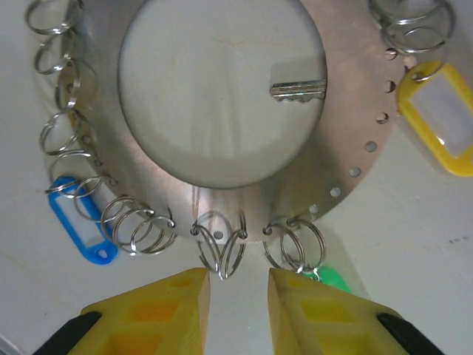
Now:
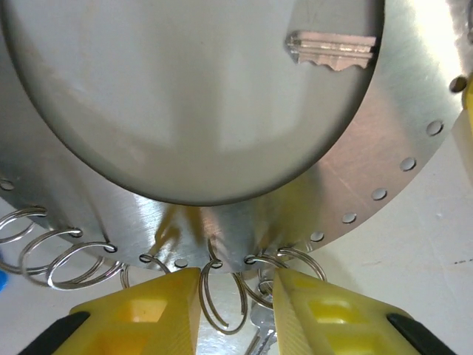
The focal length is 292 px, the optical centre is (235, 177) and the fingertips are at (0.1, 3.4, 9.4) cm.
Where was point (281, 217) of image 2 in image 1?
[285, 195]
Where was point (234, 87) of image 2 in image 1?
[243, 119]
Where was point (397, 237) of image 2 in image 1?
[388, 219]
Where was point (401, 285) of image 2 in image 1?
[406, 265]
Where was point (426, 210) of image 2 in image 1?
[405, 194]
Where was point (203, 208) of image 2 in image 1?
[230, 190]
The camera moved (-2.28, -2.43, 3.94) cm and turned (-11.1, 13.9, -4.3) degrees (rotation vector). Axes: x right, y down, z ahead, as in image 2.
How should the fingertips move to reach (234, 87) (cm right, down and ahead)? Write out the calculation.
In image 1: (243, 119)
Lens distortion: small
Corrected for the turn = (243, 119) rotated by (11.1, -13.9, 4.3) degrees = (176, 53)
Parallax in x = 176 - 234 = -58 px
Pixels from centre = 176 - 235 = -59 px
Depth = (focal length × move right - pixels from centre × move ahead) / parallax = (292 × (-2.28) - (-59) × 3.94) / (-58) = (-665.76 - (-232.46)) / (-58) = -433.3 / (-58) = 7.5 cm
Right of the camera = (x - centre x) × depth / focal length = (234 - 235) × 7.5 / 292 = 0.0 cm
Down from the camera = (y - centre y) × depth / focal length = (87 - 177) × 7.5 / 292 = -2.3 cm
From the fingertips = (right, down, depth) - fingertips = (0.0, -2.3, 7.5) - (0.1, 3.4, 9.4) = (-0.1, -5.7, -1.9) cm
Between the fingers? no
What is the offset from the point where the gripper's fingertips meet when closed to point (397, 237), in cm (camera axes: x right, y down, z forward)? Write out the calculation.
In image 1: (388, 219)
Lens distortion: small
Corrected for the turn = (388, 219) rotated by (11.1, -13.9, 4.3) degrees = (304, 168)
Parallax in x = 304 - 397 = -93 px
Pixels from centre = 304 - 235 = 69 px
Depth = (focal length × move right - pixels from centre × move ahead) / parallax = (292 × (-2.28) - 69 × 3.94) / (-93) = (-665.76 - 271.86) / (-93) = -937.62 / (-93) = 10.1 cm
Right of the camera = (x - centre x) × depth / focal length = (397 - 235) × 10.1 / 292 = 5.6 cm
Down from the camera = (y - centre y) × depth / focal length = (237 - 177) × 10.1 / 292 = 2.1 cm
From the fingertips = (right, down, depth) - fingertips = (5.6, 2.1, 10.1) - (0.1, 3.4, 9.4) = (5.5, -1.3, 0.7) cm
Between the fingers? no
